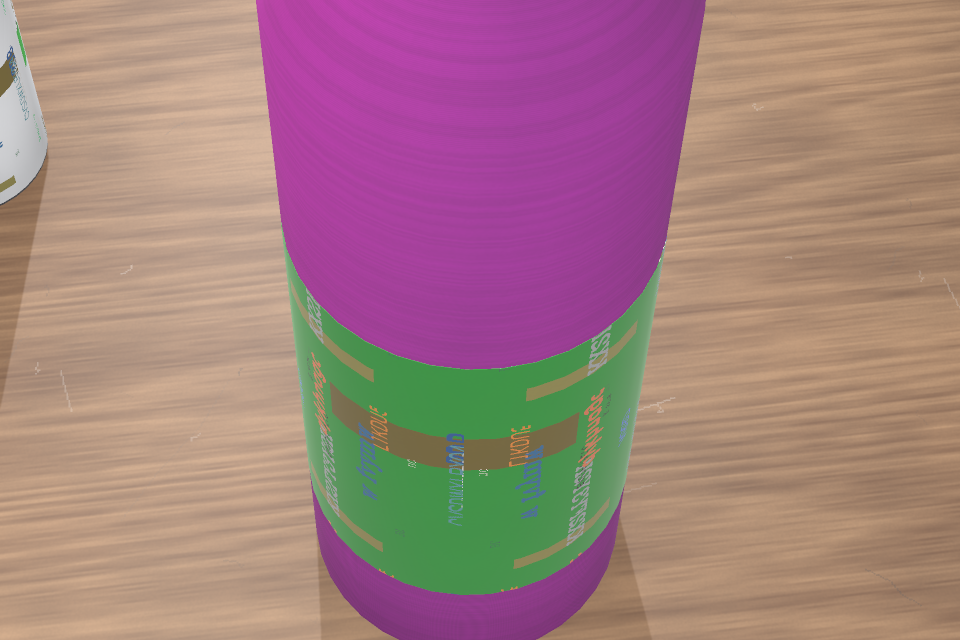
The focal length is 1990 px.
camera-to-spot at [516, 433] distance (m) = 0.45
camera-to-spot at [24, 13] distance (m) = 0.68
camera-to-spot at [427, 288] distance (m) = 0.40
